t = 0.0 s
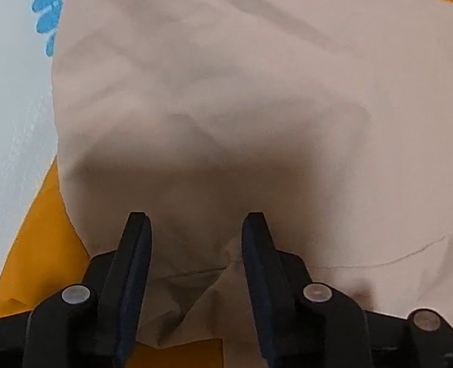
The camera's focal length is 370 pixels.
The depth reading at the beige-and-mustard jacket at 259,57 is 5.3 in.
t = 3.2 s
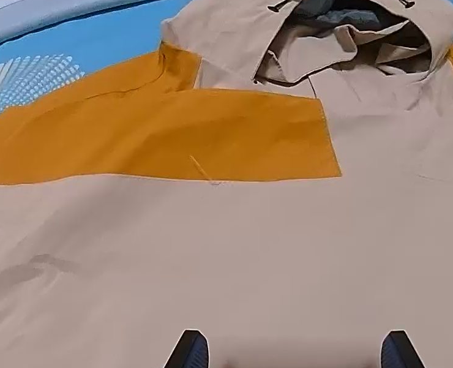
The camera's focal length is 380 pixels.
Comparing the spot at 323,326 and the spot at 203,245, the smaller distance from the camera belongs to the spot at 323,326.
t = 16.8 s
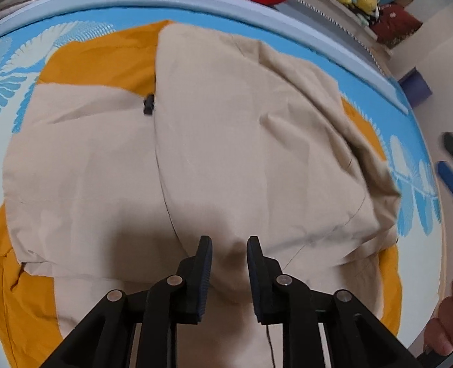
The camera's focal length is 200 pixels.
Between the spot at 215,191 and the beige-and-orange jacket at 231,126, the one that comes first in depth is the spot at 215,191.
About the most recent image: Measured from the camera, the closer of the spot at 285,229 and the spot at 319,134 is the spot at 285,229.
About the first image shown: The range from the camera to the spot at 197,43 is 5.3 in.
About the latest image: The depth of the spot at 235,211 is 5.9 in.
